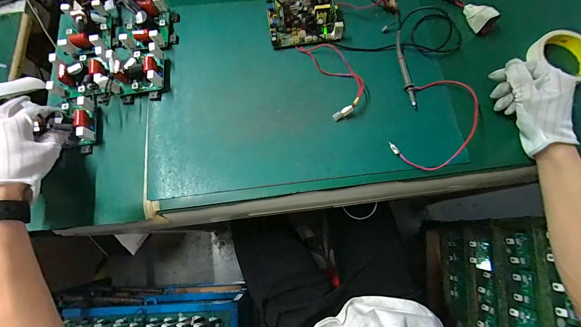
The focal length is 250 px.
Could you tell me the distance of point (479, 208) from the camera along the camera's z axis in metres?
1.03

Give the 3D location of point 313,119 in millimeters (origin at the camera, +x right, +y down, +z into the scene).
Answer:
(38, -71, 403)

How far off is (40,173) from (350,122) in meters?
0.44

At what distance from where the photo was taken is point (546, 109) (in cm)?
33.8

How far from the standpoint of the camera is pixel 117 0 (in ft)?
1.34

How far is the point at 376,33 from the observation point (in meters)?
0.44

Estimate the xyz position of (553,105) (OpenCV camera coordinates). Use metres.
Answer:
(0.358, -0.078, 0.334)

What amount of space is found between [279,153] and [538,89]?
38.3 centimetres

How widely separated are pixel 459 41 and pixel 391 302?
513 mm

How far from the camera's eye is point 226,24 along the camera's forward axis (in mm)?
462

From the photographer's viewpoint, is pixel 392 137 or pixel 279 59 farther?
pixel 279 59

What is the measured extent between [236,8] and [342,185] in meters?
0.39

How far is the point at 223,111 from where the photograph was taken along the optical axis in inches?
16.25

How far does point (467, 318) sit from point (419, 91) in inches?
29.38

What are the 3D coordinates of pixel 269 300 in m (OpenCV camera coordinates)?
(-0.044, 0.289, 0.520)

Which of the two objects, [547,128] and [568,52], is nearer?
[547,128]

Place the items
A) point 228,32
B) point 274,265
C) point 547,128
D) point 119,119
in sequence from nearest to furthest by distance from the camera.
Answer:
point 547,128, point 119,119, point 228,32, point 274,265

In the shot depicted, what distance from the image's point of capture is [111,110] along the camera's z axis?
0.42m

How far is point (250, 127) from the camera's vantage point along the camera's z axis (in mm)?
408

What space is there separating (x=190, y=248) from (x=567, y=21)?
4.738ft

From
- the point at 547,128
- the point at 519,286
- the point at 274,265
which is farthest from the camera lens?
the point at 519,286

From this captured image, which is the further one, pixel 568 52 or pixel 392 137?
pixel 568 52

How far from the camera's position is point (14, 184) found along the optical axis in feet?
0.96
